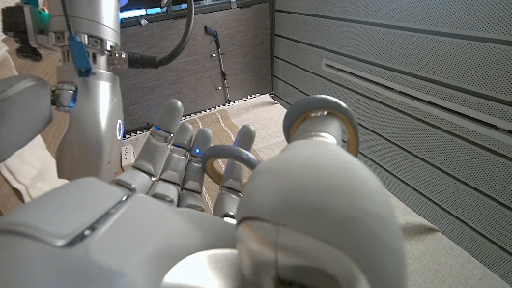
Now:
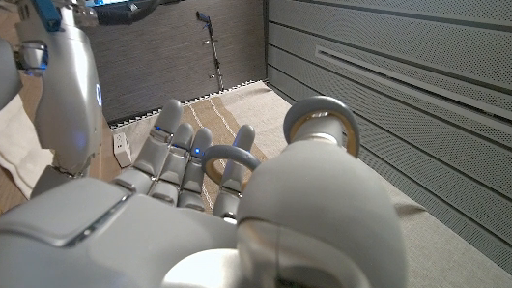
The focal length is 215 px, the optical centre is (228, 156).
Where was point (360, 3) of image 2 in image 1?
[366, 18]
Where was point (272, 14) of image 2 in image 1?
[279, 27]
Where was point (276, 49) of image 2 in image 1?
[283, 62]
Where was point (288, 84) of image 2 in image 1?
[294, 96]
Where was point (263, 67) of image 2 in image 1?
[269, 79]
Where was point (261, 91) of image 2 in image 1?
[267, 104]
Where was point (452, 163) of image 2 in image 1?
[464, 179]
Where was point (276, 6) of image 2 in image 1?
[283, 20]
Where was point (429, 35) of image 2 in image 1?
[437, 49]
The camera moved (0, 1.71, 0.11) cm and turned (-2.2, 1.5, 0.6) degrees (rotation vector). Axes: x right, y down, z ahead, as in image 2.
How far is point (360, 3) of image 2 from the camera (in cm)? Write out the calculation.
Same point in image 1: (366, 18)
Lens distortion: small, but non-square pixels can throw off triangulation
Depth by eye ≈ 131.2 cm
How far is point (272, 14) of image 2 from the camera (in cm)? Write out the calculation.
Same point in image 1: (279, 27)
Lens distortion: small, but non-square pixels can throw off triangulation
Depth by eye ≈ 208.3 cm
